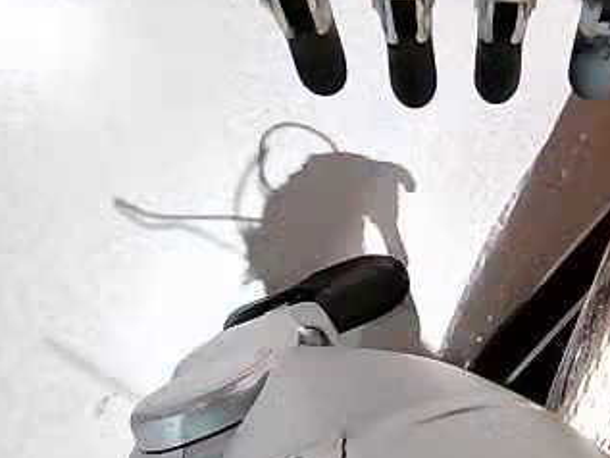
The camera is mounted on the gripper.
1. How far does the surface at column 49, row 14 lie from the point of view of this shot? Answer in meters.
0.582 m.
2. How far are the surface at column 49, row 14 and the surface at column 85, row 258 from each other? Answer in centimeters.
21.4 cm.
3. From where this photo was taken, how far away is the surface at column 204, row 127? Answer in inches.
23.0 in.
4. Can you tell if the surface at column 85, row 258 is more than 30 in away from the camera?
No.
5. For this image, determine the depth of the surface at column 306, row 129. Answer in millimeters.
580 mm.
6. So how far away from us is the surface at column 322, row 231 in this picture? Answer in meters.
0.588 m.
